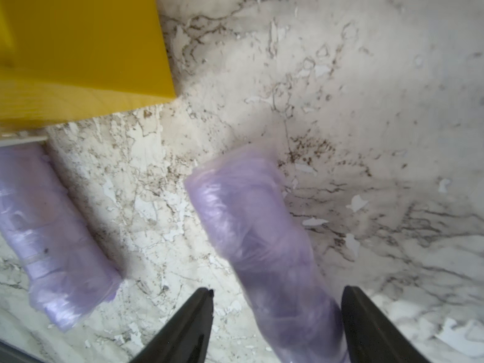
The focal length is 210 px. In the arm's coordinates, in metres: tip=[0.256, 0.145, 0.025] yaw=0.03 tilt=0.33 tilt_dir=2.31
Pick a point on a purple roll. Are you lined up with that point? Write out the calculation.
Purple roll: at (74, 277)
Spot straight below the gripper: (273, 301)
Offset right in the image ≈ -0.118 m
Offset up in the image ≈ -0.007 m, after correcting for the viewing angle (in raw pixels, the point is above the landing spot)
Image right, in the arm's axes = (cos(yaw), sin(yaw)) = (cos(0.03), sin(0.03)) = (1.000, 0.030)
Image up, in the arm's axes = (-sin(yaw), cos(yaw)) = (-0.030, 1.000)
Move = offset right × image right + offset up × image up = -0.118 × (1.000, 0.030) + (-0.007) × (-0.030, 1.000) = (-0.118, -0.011) m
Target = tip + move = (0.256, 0.145) + (-0.118, -0.011) = (0.138, 0.134) m
Distance to move = √((-0.118)² + (-0.011)²) = 0.119 m
Lined up (within 0.02 m)? 0.119 ≥ 0.02, so no
